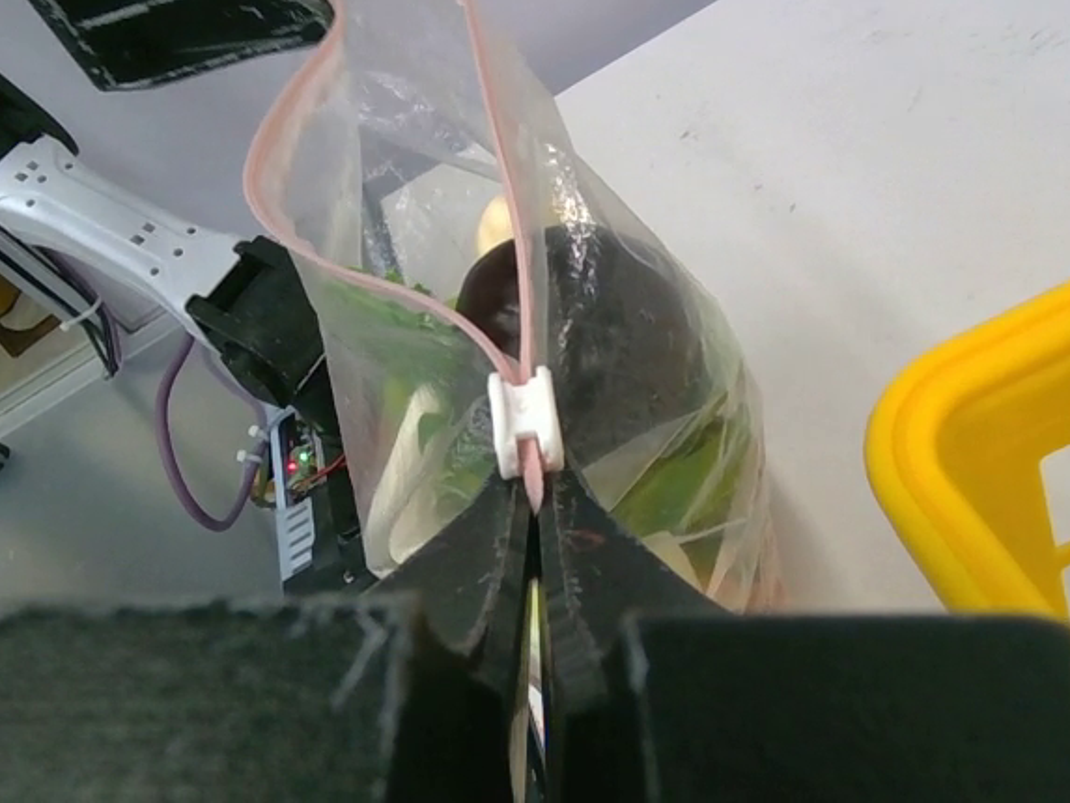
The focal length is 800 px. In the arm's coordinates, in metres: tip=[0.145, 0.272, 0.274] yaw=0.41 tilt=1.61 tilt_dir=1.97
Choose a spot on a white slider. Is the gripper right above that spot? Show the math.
White slider: pixel (525, 424)
Spot straight below the gripper: (803, 798)
Offset right in the image ~ 0.012 m (measured in the arm's xy plane; from this camera angle, the point appears left of the landing spot)
Offset up in the image ~ -0.014 m (measured in the arm's xy plane; from this camera angle, the point appears above the landing spot)
Image right, in the arm's axes = (cos(yaw), sin(yaw)) = (cos(0.41), sin(0.41)) = (0.917, 0.399)
Image up, in the arm's axes = (-sin(yaw), cos(yaw)) = (-0.399, 0.917)
Move = offset right * image right + offset up * image up = 0.012 * (0.917, 0.399) + (-0.014) * (-0.399, 0.917) = (0.017, -0.008) m
Goal = tip + move = (0.145, 0.272) + (0.017, -0.008) = (0.162, 0.264) m
Length of the move = sqrt(0.017**2 + (-0.008)**2) = 0.019 m
Lined up (within 0.02 m)? 0.019 < 0.02, so yes
